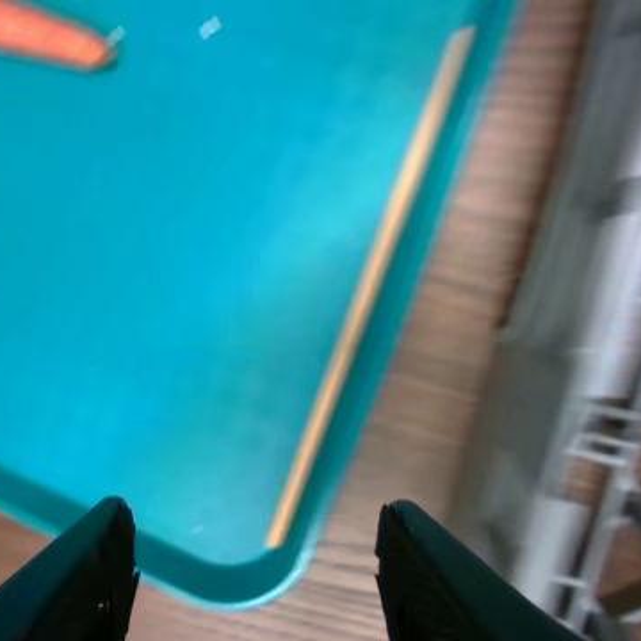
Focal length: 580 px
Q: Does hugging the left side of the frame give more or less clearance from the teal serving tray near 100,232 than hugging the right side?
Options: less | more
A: less
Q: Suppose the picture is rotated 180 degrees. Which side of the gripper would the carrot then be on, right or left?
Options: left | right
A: right
